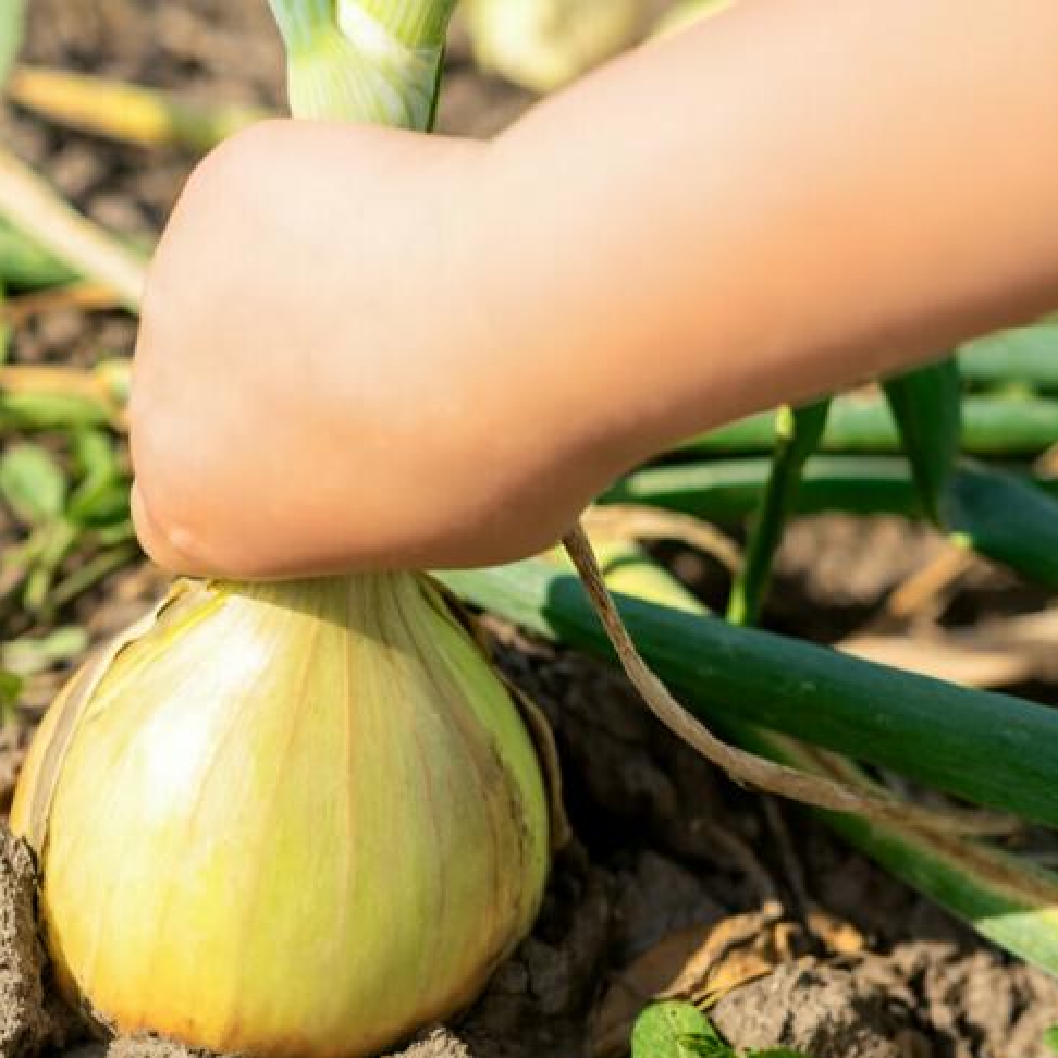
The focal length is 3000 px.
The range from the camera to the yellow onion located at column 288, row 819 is four hundred sixty-six millimetres.
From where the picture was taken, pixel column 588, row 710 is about five hundred eighty-one millimetres away.
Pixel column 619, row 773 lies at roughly five hundred seventy-two millimetres from the camera.
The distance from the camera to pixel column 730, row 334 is three hundred seventy-six millimetres.
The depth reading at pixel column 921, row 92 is three hundred sixty-three millimetres.
